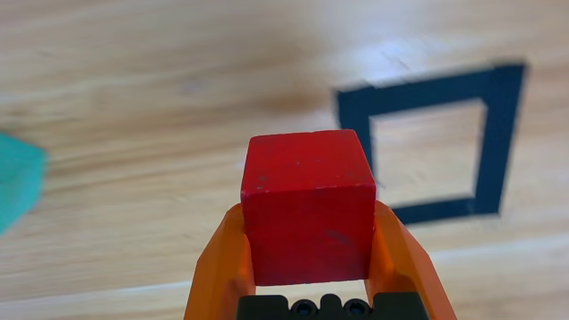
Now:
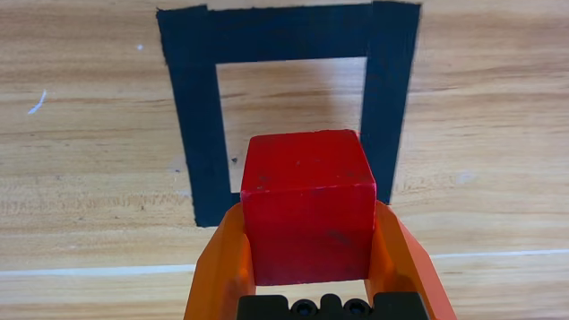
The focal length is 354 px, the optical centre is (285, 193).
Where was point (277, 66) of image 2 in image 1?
[416, 116]
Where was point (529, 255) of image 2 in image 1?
out of view
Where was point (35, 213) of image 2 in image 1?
hidden
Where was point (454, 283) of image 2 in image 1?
[557, 263]
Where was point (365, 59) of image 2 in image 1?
[483, 102]
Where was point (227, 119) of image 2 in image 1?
[377, 156]
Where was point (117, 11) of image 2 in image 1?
[306, 94]
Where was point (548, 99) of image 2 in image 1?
out of view
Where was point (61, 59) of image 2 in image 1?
[263, 130]
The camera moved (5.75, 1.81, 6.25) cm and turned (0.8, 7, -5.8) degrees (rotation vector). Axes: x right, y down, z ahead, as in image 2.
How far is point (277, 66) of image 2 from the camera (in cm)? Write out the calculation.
Match in image 1: (416, 116)
Lens distortion: small
Without the rotation = (416, 116) rotated by (-0.8, -7, 5.8) degrees = (375, 135)
Disparity in x = 375 − 277 = 98 px
Pixels from centre = 375 − 285 = 90 px
Depth = (focal length × move right − pixels from centre × move ahead) / disparity = (354 × 5.75 − 90 × 6.25) / 98 = (2035.5 − 562.5) / 98 = 1473 / 98 = 15.0 cm
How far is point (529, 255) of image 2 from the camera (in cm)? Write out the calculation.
Match in image 1: out of view, so can't triangulate
Depth by eye ≈ 20.6 cm
